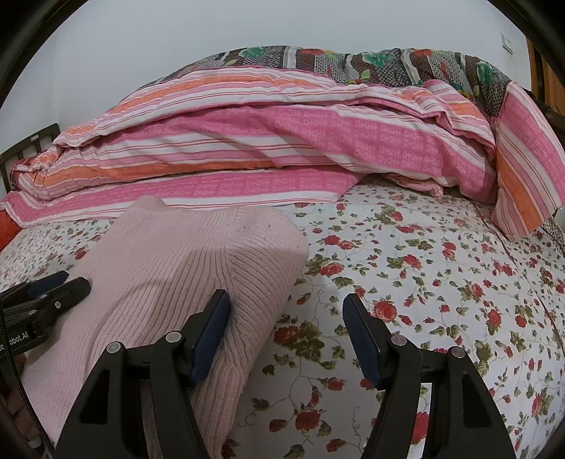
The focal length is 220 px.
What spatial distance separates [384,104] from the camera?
0.269 metres

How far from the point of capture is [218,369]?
0.080m

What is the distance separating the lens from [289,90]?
276 millimetres

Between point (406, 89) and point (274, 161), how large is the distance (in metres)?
0.307

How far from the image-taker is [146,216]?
0.713 ft

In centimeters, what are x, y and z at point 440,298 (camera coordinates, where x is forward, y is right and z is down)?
(14.8, 13.1, 5.0)

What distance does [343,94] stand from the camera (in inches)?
10.94

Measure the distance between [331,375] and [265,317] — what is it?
0.173ft

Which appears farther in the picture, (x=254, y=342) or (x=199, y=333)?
(x=254, y=342)

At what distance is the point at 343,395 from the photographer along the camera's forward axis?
3.75 inches

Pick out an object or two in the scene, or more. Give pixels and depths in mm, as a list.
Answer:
- sweater (169, 261): 140 mm

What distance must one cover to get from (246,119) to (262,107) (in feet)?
0.102

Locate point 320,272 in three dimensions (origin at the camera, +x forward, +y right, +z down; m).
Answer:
(0.188, 0.029, 0.028)

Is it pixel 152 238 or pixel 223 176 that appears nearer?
pixel 152 238

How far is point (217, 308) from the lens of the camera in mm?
94

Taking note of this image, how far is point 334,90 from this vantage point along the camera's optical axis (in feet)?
0.902

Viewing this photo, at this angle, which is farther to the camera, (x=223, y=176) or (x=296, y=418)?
(x=223, y=176)

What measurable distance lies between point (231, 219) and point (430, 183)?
13.10 inches
